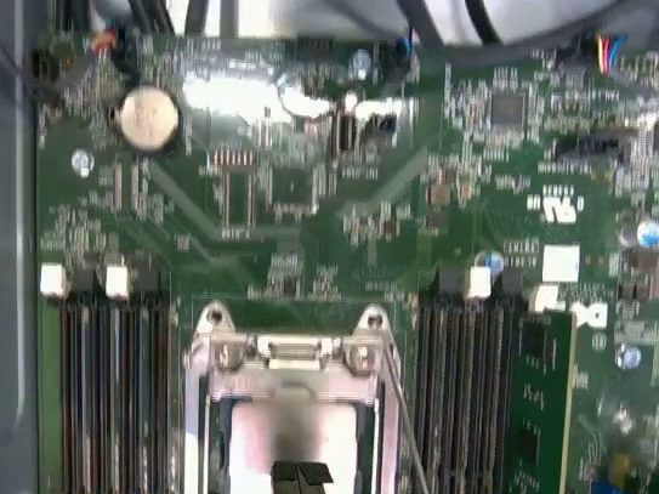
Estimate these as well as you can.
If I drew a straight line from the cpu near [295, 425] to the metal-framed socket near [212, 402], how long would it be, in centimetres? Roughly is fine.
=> 3 centimetres.
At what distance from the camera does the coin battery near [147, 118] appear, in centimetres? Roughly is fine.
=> 16 centimetres.
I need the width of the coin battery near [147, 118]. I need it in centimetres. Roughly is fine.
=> 2 centimetres.
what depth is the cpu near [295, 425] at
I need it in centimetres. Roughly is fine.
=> 17 centimetres.
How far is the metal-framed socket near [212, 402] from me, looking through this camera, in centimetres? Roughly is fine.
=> 17 centimetres.
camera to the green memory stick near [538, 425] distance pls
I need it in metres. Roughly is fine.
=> 0.15 metres.
